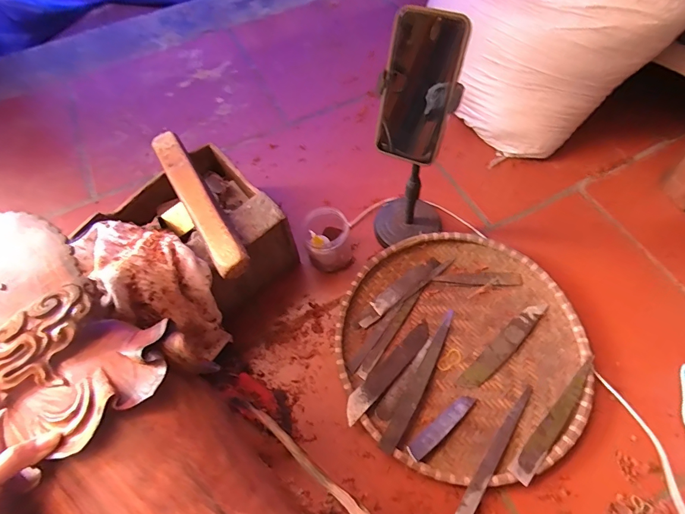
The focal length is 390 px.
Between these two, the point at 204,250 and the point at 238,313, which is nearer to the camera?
the point at 204,250

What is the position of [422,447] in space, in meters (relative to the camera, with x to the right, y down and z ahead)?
(0.100, 0.238, 0.488)

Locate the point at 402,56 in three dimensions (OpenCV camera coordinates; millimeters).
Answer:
(66, -222, 434)

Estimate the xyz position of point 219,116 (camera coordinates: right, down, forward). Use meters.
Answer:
(-0.270, -0.307, 0.858)

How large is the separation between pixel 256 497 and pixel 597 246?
59.7cm

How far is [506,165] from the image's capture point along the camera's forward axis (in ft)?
2.401

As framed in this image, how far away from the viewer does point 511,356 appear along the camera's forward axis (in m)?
0.552

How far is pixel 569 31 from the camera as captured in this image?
1.949 feet

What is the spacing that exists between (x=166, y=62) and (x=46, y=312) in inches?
30.83

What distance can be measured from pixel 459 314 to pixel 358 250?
0.624ft

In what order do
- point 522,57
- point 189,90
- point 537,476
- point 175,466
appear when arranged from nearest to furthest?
point 175,466, point 537,476, point 522,57, point 189,90

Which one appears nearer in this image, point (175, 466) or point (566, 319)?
point (175, 466)

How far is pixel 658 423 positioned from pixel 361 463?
38.6 centimetres

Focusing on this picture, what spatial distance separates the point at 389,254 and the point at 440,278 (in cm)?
8.8

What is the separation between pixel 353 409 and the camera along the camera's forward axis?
507mm

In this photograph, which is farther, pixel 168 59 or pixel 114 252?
pixel 168 59

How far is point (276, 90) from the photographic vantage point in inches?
34.35

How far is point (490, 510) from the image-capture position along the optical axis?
1.543ft

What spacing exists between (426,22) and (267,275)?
1.295ft

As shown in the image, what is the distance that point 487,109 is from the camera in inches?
27.62

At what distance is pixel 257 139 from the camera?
32.08 inches

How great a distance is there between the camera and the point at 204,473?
1.086 ft

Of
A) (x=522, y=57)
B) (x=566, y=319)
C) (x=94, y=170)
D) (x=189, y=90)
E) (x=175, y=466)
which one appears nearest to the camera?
(x=175, y=466)
